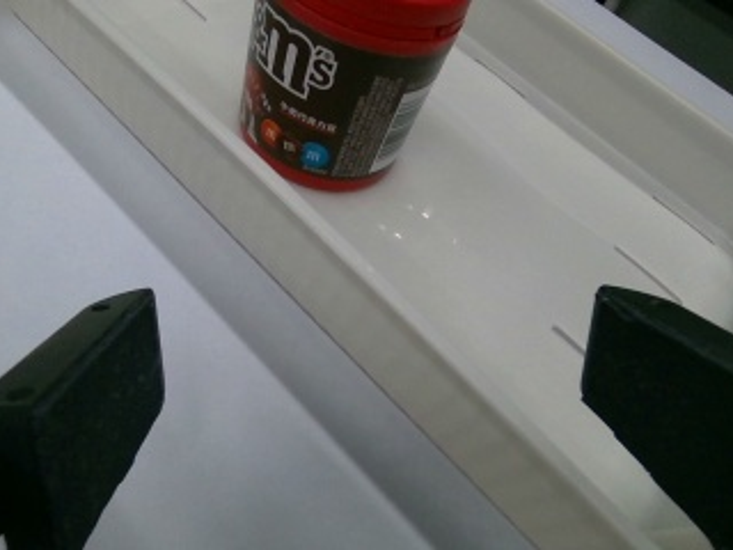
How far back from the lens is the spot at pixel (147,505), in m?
0.116 m
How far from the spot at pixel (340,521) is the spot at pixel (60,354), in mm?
90 mm
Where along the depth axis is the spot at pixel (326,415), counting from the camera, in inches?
5.6 in
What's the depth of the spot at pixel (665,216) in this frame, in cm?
25.1 cm
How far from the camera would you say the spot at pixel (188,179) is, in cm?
16.0 cm
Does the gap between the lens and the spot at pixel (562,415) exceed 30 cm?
no
